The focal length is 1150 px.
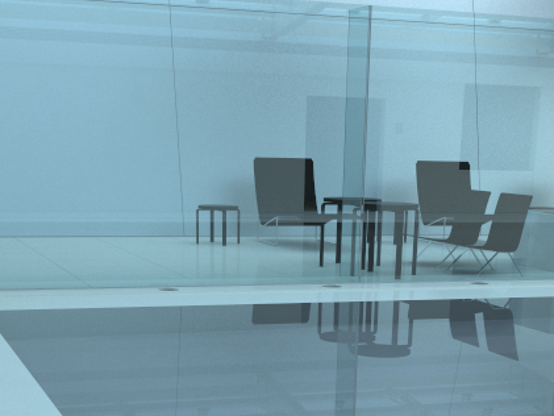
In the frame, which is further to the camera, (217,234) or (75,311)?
(217,234)

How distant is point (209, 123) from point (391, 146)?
1918 millimetres

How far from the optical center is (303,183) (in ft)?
39.2

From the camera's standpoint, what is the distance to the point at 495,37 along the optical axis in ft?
41.2

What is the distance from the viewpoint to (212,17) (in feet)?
37.9

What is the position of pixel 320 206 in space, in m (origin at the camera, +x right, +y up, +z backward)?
(0.44, 0.01, -12.02)

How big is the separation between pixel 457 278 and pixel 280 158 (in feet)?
7.74

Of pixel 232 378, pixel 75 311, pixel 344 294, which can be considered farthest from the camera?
pixel 344 294

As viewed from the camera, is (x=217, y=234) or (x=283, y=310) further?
(x=217, y=234)

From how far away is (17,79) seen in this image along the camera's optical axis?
11.0m

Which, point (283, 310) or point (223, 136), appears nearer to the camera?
point (283, 310)

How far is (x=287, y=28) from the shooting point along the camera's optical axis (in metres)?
11.8

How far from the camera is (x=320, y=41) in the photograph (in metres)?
11.9

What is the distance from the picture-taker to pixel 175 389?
692cm

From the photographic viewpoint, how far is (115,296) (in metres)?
10.9

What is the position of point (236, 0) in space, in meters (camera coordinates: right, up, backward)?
(-0.37, 1.84, -11.63)

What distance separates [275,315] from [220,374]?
2.73m

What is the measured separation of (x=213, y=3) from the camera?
37.9 feet

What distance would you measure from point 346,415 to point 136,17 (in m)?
5.96

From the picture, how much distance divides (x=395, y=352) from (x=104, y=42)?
4.47m

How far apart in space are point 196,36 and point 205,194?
4.61 feet

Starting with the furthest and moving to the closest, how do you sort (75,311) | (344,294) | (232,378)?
1. (344,294)
2. (75,311)
3. (232,378)

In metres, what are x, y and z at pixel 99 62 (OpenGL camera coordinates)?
(-1.61, 1.25, -11.23)
